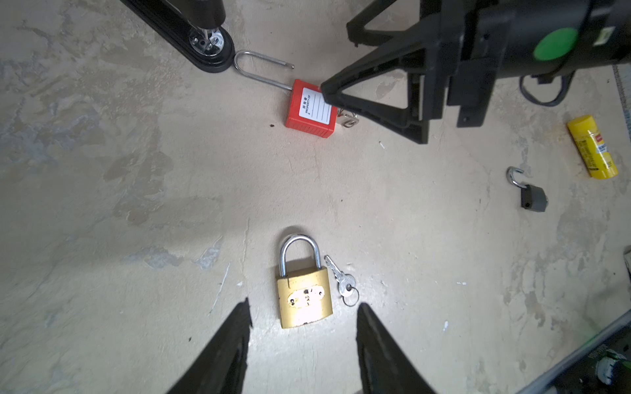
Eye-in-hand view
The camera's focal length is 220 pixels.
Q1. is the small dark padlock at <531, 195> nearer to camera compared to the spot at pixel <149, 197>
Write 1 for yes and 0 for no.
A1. 0

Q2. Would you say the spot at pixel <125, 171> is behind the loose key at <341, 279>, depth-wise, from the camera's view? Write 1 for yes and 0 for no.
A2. 0

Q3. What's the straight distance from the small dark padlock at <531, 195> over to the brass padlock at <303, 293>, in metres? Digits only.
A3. 0.335

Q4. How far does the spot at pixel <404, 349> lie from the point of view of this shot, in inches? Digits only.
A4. 9.2

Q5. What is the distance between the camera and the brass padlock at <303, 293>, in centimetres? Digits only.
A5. 19.1

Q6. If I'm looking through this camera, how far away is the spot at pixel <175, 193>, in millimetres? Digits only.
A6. 185

